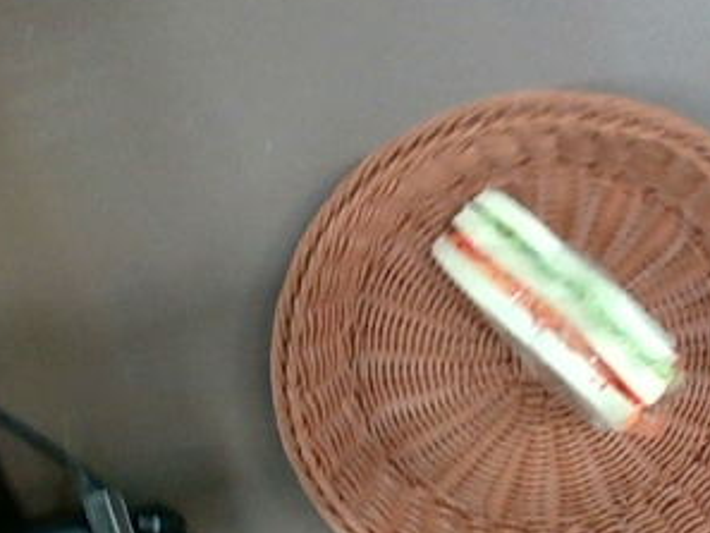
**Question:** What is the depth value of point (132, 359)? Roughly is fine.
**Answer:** about 22 inches

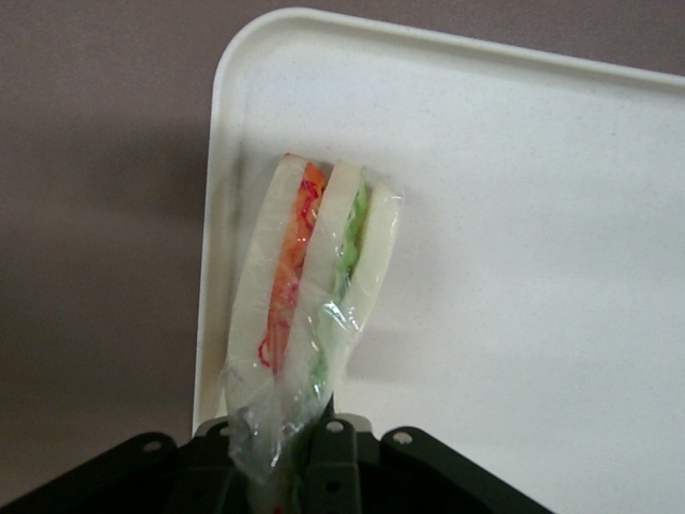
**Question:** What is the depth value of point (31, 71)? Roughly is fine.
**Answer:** about 7 inches

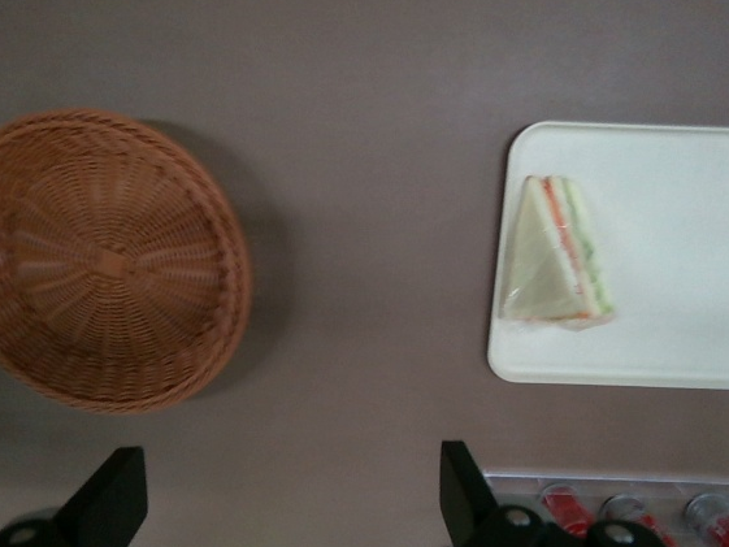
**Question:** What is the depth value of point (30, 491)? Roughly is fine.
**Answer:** about 23 inches

